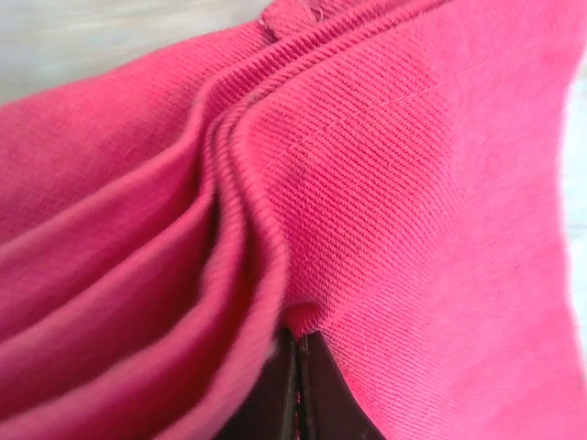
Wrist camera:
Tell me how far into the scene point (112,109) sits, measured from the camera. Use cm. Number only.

8.2

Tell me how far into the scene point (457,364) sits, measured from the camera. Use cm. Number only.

13.4

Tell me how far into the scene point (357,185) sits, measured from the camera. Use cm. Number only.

9.7

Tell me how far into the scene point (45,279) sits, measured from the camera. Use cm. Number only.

7.7

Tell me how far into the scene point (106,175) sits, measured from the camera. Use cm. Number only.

8.2

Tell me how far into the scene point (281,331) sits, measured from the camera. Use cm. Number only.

8.7

